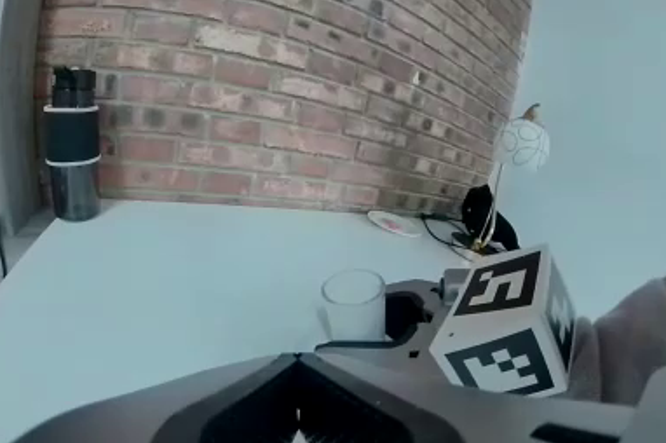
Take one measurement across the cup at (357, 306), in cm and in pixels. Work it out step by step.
Actual span ≈ 5.6 cm
Edges: (321, 306), (386, 306)
Span in pixels = 386 - 321 = 65 px
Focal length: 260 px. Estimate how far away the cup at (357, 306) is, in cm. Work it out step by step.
Depth = focal length · actual span / span in pixels = 260 · 5.6 / 65 = 22.4 cm
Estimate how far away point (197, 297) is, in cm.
31.0
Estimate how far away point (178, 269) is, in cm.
34.9
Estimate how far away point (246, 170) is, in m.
0.57
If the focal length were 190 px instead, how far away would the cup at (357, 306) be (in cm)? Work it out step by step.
Depth = focal length · actual span / span in pixels = 190 · 5.6 / 65 = 16.4 cm
